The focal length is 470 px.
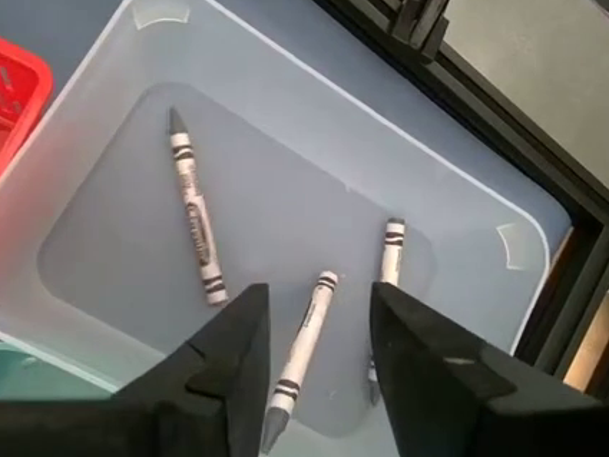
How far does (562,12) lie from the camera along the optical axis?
1291 mm

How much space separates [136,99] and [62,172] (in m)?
0.050

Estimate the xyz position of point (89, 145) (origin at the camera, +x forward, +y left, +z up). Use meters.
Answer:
(0.181, 0.086, 0.033)

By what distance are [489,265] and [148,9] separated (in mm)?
172

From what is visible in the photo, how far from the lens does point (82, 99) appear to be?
0.493 ft

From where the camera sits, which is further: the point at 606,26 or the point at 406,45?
the point at 606,26

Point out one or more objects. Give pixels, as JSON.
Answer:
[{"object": "clear tray", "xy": [39, 179]}]

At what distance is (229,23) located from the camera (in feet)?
0.517

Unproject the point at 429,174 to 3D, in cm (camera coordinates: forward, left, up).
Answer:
(18.9, -5.0, 2.2)

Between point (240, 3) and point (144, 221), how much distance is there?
114 millimetres

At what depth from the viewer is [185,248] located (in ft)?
0.677

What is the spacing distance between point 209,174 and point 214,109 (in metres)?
0.030

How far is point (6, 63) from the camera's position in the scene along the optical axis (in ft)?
0.482

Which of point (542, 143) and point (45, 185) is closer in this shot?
point (45, 185)

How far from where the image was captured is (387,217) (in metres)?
0.235

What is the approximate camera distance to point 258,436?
0.274ft

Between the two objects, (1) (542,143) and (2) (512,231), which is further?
(1) (542,143)

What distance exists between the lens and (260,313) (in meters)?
0.082
